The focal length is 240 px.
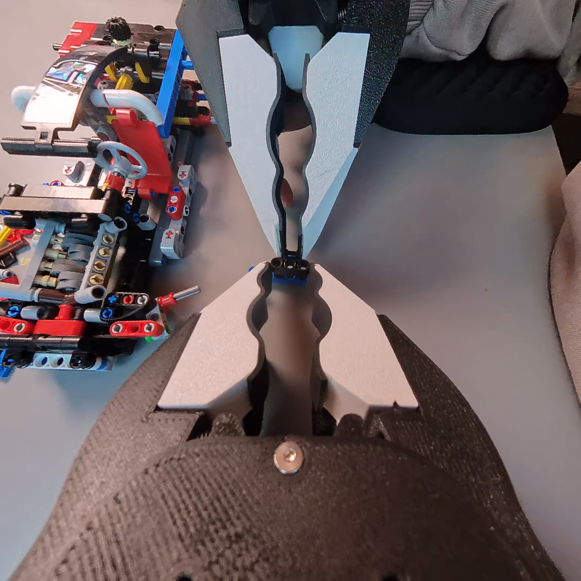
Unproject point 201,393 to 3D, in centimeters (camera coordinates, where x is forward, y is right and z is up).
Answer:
(6.6, -2.4, -2.8)

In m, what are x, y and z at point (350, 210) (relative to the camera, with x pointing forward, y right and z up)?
(0.186, 0.046, 0.061)

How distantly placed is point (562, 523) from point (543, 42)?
33.2cm

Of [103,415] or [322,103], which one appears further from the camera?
[322,103]

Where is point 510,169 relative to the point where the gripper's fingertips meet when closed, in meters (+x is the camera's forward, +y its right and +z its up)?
(0.051, 0.183, 0.087)

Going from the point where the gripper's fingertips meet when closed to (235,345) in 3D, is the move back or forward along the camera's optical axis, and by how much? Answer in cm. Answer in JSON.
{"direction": "back", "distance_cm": 7.1}

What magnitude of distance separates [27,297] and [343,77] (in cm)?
18.2

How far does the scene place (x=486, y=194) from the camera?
194mm

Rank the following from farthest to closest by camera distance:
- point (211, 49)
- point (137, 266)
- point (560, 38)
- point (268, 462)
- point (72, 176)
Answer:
1. point (560, 38)
2. point (72, 176)
3. point (137, 266)
4. point (211, 49)
5. point (268, 462)

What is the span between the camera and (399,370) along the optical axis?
0.073 metres

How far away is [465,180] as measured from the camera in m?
0.199

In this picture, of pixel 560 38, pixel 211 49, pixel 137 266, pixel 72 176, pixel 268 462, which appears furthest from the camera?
pixel 560 38

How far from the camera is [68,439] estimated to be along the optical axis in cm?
13.1

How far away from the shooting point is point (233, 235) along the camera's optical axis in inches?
6.94

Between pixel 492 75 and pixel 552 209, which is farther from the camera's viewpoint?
pixel 492 75

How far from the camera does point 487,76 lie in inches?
8.28

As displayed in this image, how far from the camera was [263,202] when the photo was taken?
0.429ft

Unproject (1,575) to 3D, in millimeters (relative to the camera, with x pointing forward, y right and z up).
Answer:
(112, -133, -131)

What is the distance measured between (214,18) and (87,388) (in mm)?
193

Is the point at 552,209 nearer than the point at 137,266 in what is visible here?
No

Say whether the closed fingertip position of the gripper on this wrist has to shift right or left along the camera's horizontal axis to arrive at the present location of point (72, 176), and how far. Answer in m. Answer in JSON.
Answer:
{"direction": "left", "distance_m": 0.154}

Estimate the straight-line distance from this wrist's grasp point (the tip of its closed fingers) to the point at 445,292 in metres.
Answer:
0.107

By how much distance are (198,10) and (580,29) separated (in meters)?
0.300

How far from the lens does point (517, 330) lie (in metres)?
0.157

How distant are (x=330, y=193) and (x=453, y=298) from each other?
111 mm

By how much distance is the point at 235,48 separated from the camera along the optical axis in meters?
0.105

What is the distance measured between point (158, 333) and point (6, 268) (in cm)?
13.0
